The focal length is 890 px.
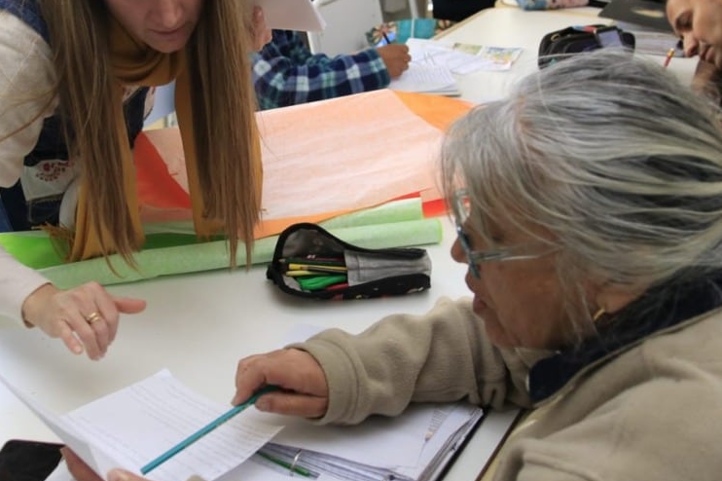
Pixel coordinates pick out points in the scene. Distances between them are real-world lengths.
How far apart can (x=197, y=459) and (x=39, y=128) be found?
549mm

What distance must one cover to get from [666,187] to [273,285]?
73 centimetres

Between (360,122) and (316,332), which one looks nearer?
(316,332)

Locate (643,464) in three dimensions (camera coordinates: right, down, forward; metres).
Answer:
(0.19, 0.15, 0.63)

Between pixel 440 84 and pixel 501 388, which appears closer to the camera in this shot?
pixel 501 388

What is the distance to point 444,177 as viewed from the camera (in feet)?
2.66

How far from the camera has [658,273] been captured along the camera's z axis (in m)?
0.71

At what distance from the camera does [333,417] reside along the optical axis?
1.00 meters

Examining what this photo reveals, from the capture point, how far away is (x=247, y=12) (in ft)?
4.64

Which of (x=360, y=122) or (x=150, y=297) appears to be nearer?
(x=150, y=297)

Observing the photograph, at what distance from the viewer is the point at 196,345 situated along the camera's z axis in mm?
1192

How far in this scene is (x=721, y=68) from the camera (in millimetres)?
2021

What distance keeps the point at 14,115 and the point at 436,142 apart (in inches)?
33.0

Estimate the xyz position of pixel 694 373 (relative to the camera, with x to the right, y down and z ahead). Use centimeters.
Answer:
(24, 10, 67)

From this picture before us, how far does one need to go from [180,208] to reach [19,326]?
37 centimetres

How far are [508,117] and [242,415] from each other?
482mm

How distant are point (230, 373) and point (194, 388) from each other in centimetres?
5

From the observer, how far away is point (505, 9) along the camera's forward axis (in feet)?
9.85

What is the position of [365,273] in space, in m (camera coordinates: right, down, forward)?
(0.01, 0.05, 1.31)

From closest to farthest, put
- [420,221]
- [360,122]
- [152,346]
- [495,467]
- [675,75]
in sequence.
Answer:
[675,75] → [495,467] → [152,346] → [420,221] → [360,122]

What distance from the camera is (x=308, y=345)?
1.06 meters

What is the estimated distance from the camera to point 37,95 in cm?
117

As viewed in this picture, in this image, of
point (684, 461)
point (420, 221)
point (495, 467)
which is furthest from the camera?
point (420, 221)
